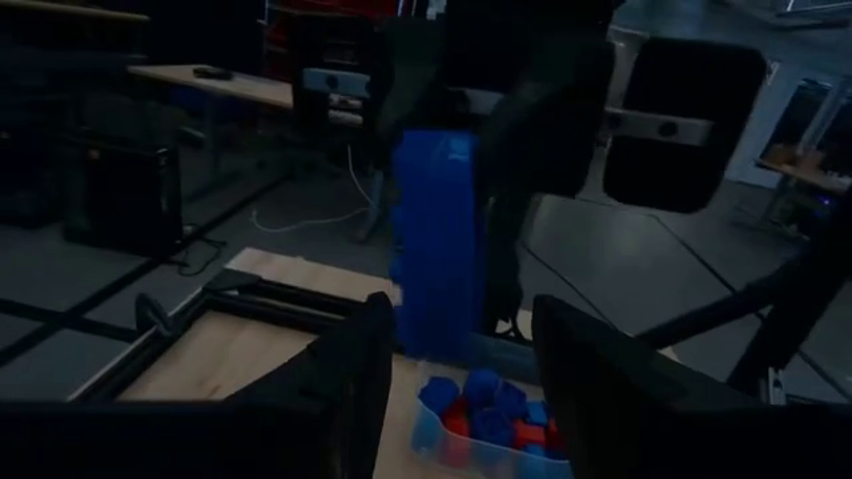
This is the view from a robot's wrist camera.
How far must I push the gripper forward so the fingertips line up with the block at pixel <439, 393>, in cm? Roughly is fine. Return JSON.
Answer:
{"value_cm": 29}
